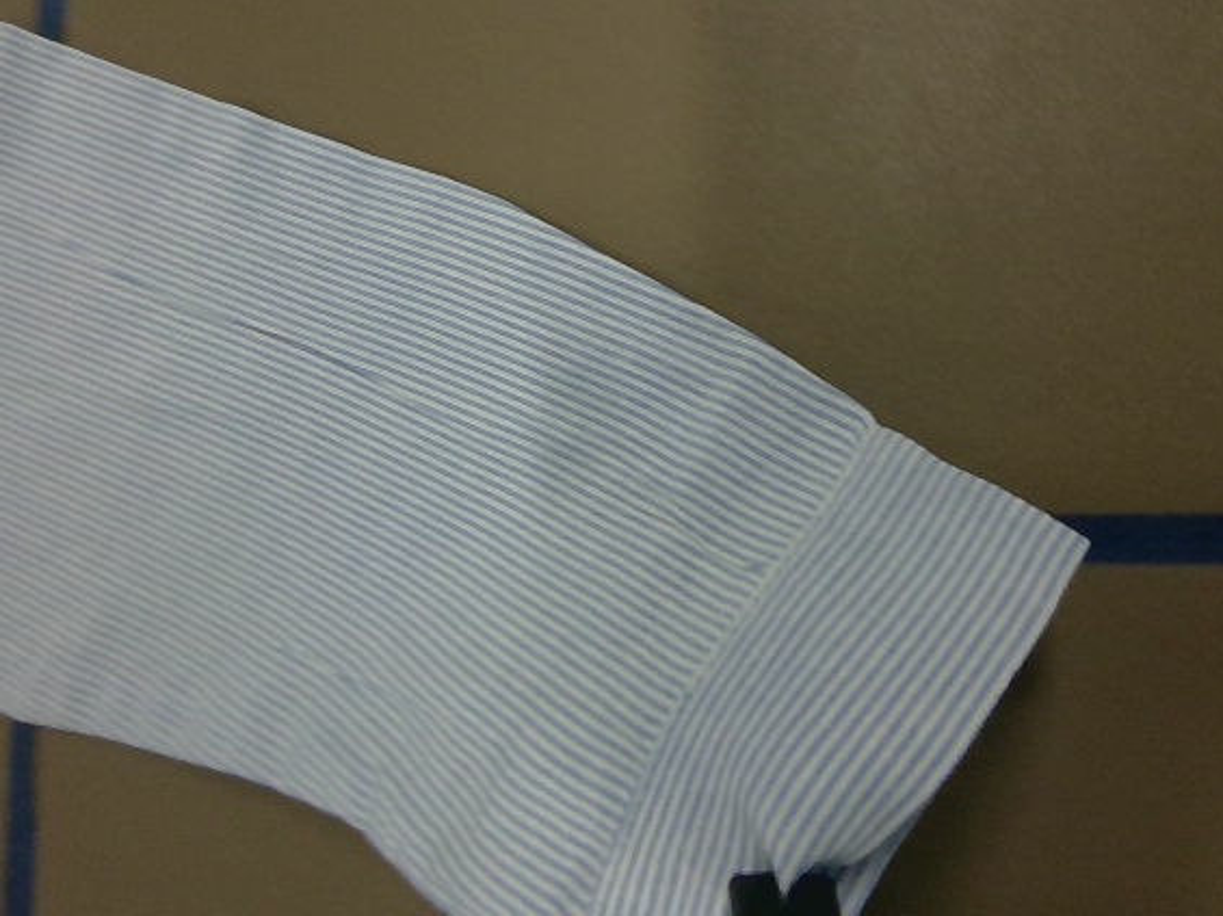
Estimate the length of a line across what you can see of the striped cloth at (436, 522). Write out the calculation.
Actual span ≈ 14.3 cm
Opposite edges: (311, 802), (565, 236)
Span in the image = sqrt((565 - 311)^2 + (802 - 236)^2) = 620 px
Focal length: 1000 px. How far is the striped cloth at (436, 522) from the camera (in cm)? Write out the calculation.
Distance = focal length * actual span / span in the image = 1000 * 14.3 / 620 = 23.1 cm
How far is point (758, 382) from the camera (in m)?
0.212
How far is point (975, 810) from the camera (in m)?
0.200
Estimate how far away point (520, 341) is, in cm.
22.8
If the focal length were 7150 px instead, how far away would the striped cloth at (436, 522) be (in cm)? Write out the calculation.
Distance = focal length * actual span / span in the image = 7150 * 14.3 / 620 = 164.9 cm
